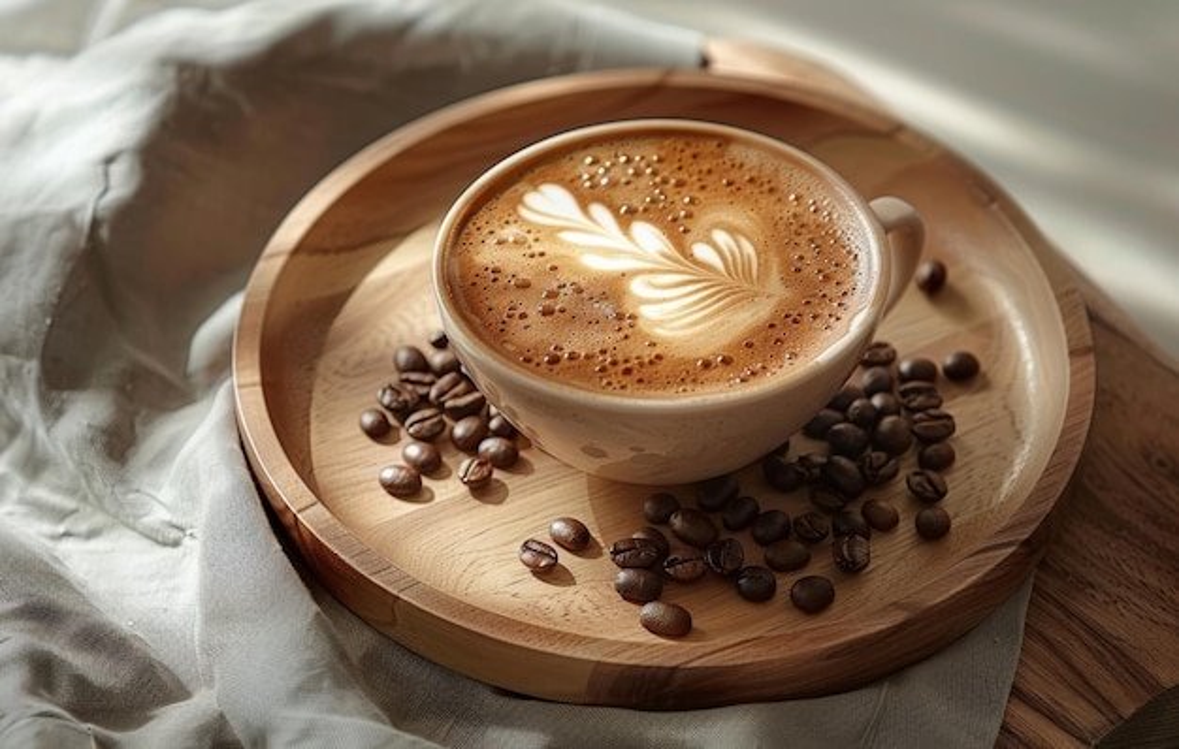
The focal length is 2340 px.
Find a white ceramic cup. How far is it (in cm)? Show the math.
Position in the image: (675, 414)
Opposite edges: (475, 381), (908, 283)
Size in the image = √((908 − 475)² + (381 − 283)²) = 444 px
Real size ≈ 10.7 cm
Distance = focal length × real size / size in the image = 2340 × 10.7 / 444 = 56.4 cm
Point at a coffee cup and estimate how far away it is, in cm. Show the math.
Position in the image: (667, 292)
Opposite edges: (437, 303), (912, 273)
Size in the image = √((912 − 437)² + (303 − 273)²) = 476 px
Real size ≈ 11.8 cm
Distance = focal length × real size / size in the image = 2340 × 11.8 / 476 = 58.0 cm
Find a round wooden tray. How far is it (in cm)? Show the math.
Position in the image: (581, 612)
Opposite edges: (242, 409), (1085, 431)
Size in the image = √((1085 − 242)² + (431 − 409)²) = 843 px
Real size ≈ 21.7 cm
Distance = focal length × real size / size in the image = 2340 × 21.7 / 843 = 60.2 cm
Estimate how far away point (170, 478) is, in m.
0.616
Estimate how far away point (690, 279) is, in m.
0.587
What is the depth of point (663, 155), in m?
0.623
